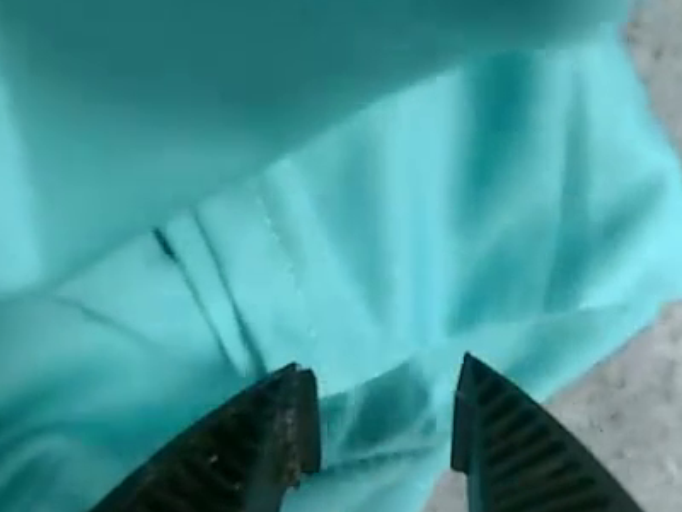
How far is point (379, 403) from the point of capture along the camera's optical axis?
0.14 metres

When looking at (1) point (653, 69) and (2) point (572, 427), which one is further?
(2) point (572, 427)

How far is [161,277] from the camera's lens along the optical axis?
0.14 metres

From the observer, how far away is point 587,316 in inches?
5.47

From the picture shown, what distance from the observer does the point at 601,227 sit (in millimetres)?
133

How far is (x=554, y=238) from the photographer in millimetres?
135

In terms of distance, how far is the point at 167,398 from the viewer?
140 mm

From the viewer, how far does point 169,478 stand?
0.10m

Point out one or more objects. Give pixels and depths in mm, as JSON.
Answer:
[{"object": "teal shirt", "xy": [350, 142], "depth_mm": 130}]

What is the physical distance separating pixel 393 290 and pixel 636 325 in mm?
46

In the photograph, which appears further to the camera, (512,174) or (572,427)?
(572,427)

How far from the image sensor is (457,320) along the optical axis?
0.14 meters

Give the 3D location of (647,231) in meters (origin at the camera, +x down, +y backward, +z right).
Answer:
(-0.004, -0.133, 0.053)

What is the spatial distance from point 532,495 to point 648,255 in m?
0.06

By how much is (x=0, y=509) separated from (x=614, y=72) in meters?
0.13

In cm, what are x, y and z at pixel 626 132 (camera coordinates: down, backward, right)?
(-2.1, -12.8, 4.8)

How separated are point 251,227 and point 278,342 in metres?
0.02
